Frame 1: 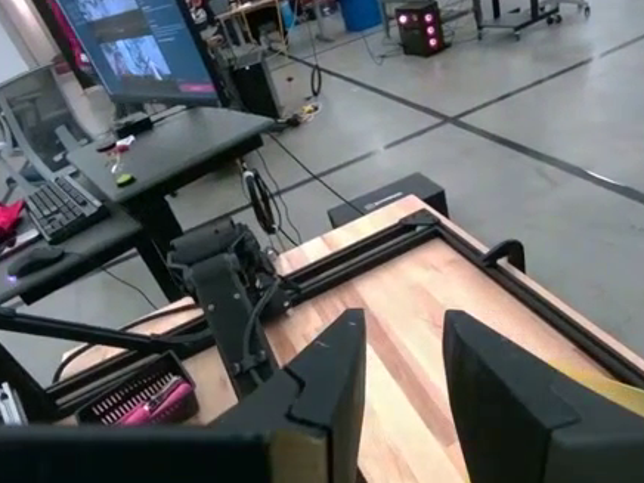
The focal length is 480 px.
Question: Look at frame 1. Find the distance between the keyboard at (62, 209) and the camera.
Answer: 1.309m

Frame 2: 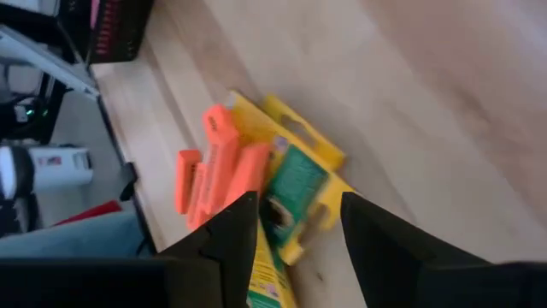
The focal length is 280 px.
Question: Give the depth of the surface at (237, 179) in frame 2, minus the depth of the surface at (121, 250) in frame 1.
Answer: -1.003m

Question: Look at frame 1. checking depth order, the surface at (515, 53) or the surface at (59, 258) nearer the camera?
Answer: the surface at (59, 258)

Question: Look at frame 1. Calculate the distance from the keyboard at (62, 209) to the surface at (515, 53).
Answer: 4.137m

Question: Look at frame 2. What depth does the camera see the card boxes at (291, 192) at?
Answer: 0.172m

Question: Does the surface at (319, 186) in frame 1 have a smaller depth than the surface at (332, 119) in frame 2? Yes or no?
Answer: no

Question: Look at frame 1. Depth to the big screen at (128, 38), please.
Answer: 1.198m

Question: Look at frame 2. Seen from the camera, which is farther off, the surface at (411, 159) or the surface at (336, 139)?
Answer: the surface at (336, 139)

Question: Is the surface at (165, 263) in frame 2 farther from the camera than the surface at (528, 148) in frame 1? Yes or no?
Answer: no

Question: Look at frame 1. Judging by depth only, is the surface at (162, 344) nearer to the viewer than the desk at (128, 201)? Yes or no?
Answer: yes

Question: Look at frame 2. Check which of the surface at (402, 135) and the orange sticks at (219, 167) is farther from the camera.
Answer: the orange sticks at (219, 167)

